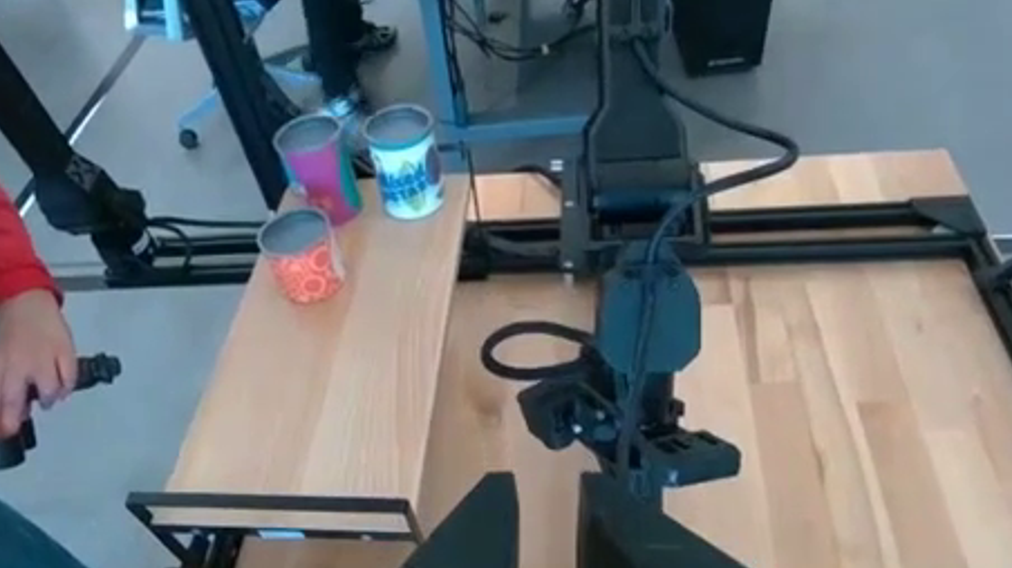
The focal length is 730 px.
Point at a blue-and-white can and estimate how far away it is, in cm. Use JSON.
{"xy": [399, 128], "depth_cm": 66.0}
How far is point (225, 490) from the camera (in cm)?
53.7
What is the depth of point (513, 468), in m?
0.69
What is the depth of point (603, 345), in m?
0.44
